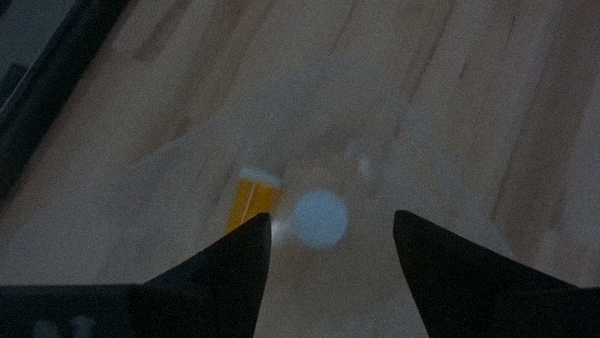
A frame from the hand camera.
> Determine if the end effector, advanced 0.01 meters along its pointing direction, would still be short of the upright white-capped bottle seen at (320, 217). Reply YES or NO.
YES
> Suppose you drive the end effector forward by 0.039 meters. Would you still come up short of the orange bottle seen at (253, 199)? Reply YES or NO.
YES
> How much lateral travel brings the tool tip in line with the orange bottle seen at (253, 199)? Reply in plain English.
Roughly 0.04 meters left.
